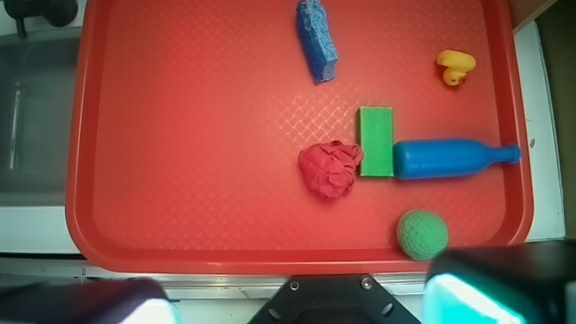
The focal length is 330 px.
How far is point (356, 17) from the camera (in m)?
0.33
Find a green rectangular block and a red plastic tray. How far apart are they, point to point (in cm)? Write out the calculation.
Green rectangular block: at (376, 142), depth ~ 29.5 cm
Red plastic tray: at (201, 172), depth ~ 30.2 cm
Offset in the image plane ~ 16.2 cm
Depth offset = 30.2 - 29.5 = 0.7 cm
Distance = sqrt(offset in the image plane**2 + depth offset**2) = sqrt(16.2**2 + 0.7**2) = 16.2 cm
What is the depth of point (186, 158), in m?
0.30
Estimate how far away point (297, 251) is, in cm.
29.1
